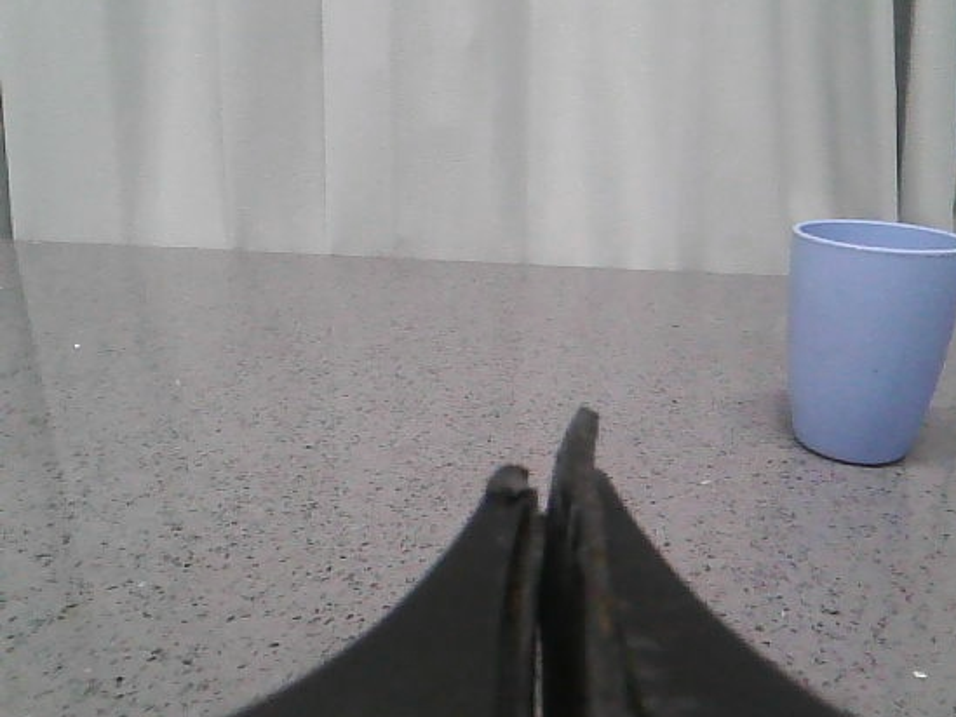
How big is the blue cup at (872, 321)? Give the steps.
True size ≈ 12.1 cm
Edges: (855, 461), (885, 223)
Size in pixels = √((885 - 855)² + (461 - 223)²) = 240 px
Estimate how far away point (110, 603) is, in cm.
28.0
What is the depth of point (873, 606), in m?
0.297
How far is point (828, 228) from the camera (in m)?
0.429
